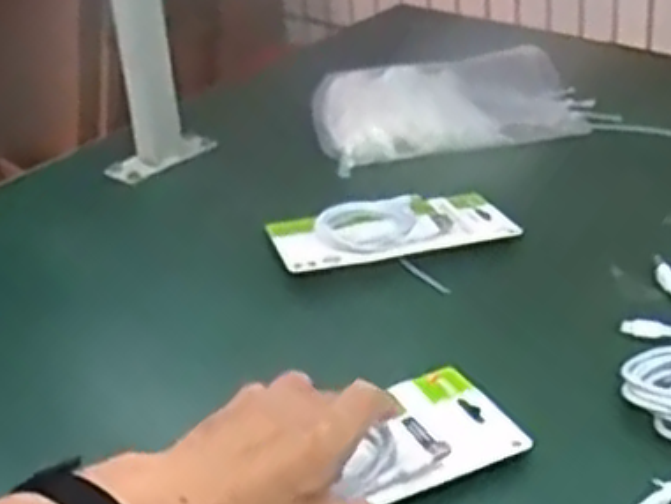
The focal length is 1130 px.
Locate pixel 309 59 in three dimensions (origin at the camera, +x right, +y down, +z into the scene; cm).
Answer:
(-2.6, -18.9, 110.5)

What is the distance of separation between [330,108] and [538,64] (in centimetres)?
21.0

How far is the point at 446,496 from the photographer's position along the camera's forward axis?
61.4 cm

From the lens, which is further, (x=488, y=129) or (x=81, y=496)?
(x=488, y=129)

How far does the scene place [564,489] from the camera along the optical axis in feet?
2.013

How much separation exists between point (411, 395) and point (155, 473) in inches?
8.65

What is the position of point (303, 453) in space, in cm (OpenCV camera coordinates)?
(-1.5, 9.6, 53.9)

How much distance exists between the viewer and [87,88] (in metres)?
2.102

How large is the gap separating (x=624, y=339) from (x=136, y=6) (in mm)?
495

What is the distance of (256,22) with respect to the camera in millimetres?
2079

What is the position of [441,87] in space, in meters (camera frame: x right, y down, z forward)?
(0.096, -0.150, 1.018)

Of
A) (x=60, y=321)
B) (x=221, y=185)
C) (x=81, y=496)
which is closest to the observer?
(x=81, y=496)

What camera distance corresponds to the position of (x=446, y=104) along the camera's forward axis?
0.998 m

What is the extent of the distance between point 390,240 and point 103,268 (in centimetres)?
24.1

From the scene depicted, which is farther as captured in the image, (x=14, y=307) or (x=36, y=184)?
(x=36, y=184)

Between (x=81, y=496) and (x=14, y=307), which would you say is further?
(x=14, y=307)

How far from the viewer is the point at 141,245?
3.038 feet

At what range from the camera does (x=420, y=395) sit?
679mm

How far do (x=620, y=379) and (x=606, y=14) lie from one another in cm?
114.0

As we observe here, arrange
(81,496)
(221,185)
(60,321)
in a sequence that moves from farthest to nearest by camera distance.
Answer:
1. (221,185)
2. (60,321)
3. (81,496)

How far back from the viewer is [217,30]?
2.044 metres

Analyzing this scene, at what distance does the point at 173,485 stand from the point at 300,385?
131 mm

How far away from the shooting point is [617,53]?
1.070 metres
